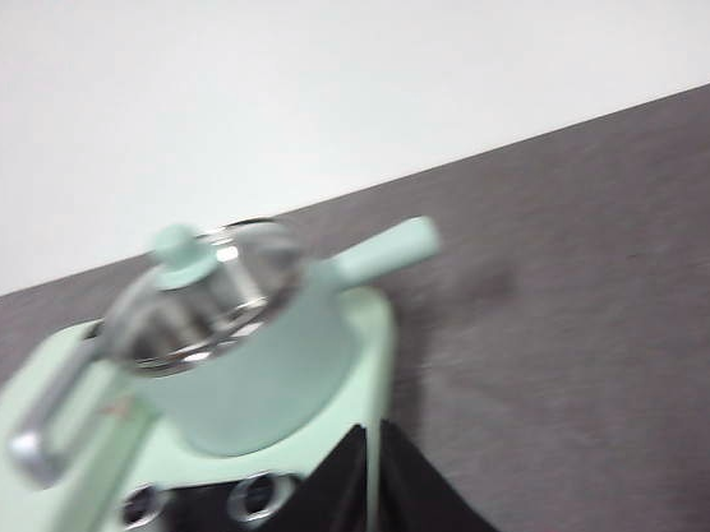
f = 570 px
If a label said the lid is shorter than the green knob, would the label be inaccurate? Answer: yes
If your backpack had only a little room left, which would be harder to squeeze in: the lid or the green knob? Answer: the lid
